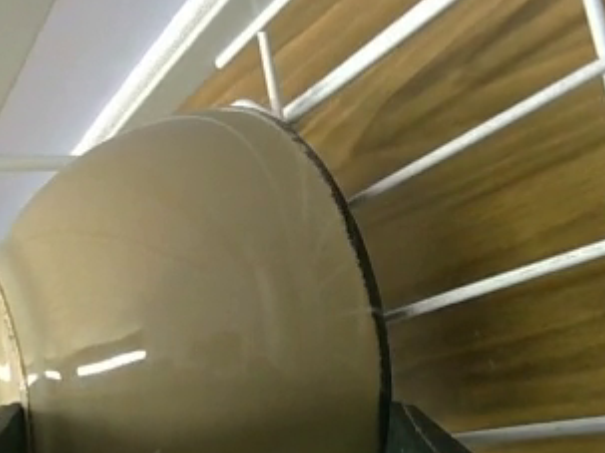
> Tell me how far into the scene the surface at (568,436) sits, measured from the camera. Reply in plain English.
In camera coordinates, the surface at (568,436) has a depth of 0.176 m.
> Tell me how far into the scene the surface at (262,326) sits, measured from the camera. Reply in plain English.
In camera coordinates, the surface at (262,326) has a depth of 0.134 m.
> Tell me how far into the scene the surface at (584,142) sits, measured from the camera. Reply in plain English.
In camera coordinates, the surface at (584,142) has a depth of 0.175 m.
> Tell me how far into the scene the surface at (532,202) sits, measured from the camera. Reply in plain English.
In camera coordinates, the surface at (532,202) has a depth of 0.186 m.
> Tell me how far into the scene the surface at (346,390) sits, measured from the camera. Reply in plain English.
In camera coordinates, the surface at (346,390) has a depth of 0.137 m.
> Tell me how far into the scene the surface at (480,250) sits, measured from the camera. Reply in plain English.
In camera coordinates, the surface at (480,250) has a depth of 0.199 m.
